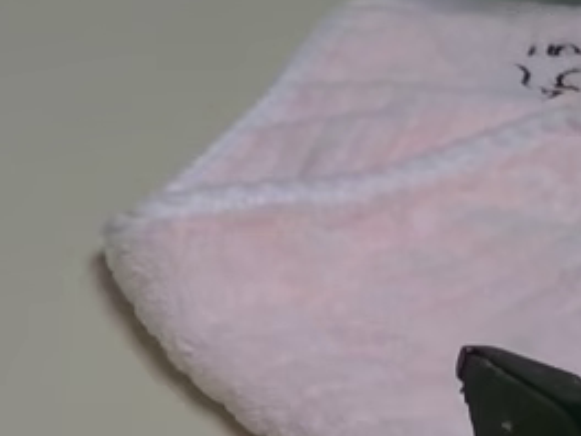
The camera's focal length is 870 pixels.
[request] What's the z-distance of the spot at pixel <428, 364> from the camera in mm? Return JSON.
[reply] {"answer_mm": 233}
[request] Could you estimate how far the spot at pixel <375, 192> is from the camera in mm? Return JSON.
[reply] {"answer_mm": 287}
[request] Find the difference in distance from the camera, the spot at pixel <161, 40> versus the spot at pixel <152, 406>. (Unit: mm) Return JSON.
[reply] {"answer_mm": 155}
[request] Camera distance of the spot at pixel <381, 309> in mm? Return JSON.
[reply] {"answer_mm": 248}
